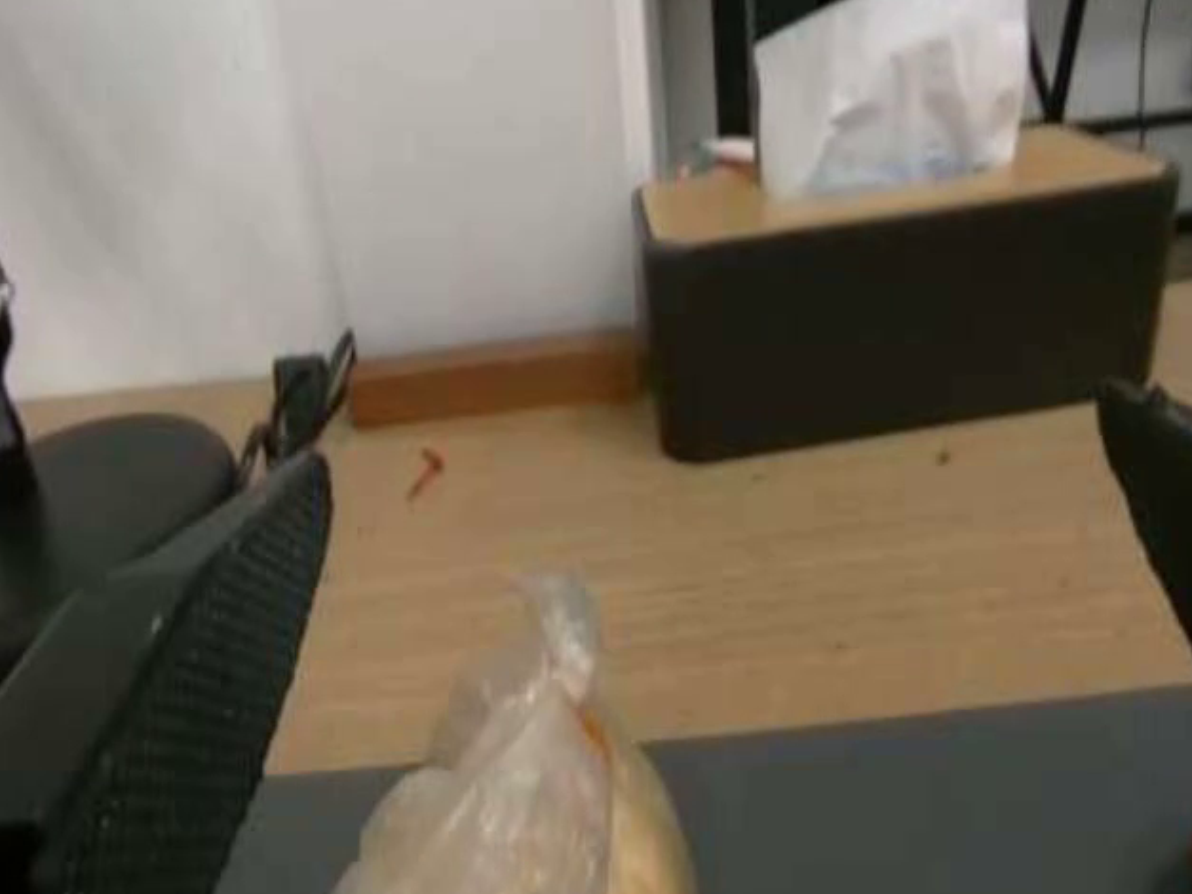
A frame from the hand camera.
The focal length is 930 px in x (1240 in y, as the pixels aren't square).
Give a pixel on a tissue box, and its distance along the optical axis in m. Format: JSON
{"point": [898, 284], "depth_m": 0.407}
